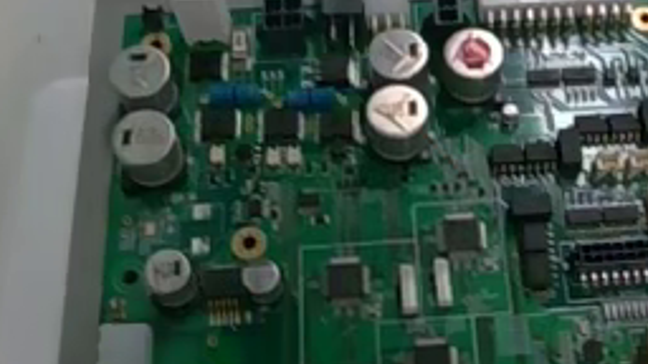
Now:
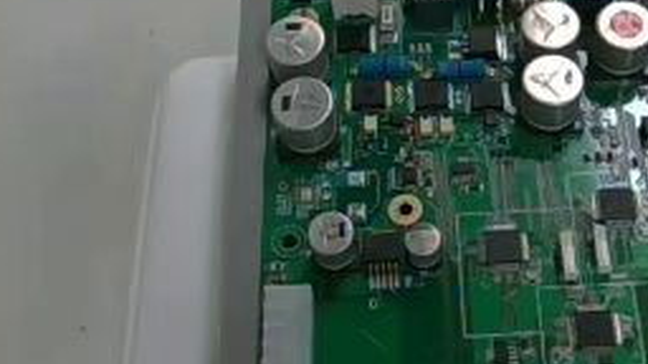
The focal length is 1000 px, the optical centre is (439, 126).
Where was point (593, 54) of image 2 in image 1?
[444, 81]
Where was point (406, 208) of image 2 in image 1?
[249, 241]
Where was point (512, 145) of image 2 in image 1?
[360, 175]
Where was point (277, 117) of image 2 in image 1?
[118, 151]
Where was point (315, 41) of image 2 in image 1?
[159, 72]
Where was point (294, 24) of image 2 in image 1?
[140, 54]
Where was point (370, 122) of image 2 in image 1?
[218, 153]
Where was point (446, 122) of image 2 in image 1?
[294, 152]
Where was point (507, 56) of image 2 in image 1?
[359, 84]
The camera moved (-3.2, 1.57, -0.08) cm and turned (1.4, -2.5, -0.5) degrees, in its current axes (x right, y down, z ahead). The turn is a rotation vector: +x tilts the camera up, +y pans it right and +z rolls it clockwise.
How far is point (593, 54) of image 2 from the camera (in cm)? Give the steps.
Same point in image 1: (444, 81)
Lens distortion: small
With the camera's turn undone = (444, 81) rotated by (-1.4, 2.5, 0.5) degrees = (488, 106)
Disparity in x = 488 − 593 = -105 px
Pixels from centre = 488 − 439 = 49 px
Depth = (focal length × move right − pixels from centre × move ahead) / disparity = (1000 × (-3.2) − 49 × (-0.08)) / (-105) = (-3200 − (-3.92)) / (-105) = -3196.08 / (-105) = 30.4 cm
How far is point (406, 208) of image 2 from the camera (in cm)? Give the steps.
Same point in image 1: (249, 241)
Lens distortion: small
With the camera's turn undone = (249, 241) rotated by (-1.4, 2.5, 0.5) degrees = (292, 263)
Disparity in x = 292 − 406 = -114 px
Pixels from centre = 292 − 439 = -147 px
Depth = (focal length × move right − pixels from centre × move ahead) / disparity = (1000 × (-3.2) − (-147) × (-0.08)) / (-114) = (-3200 − 11.76) / (-114) = -3211.76 / (-114) = 28.2 cm
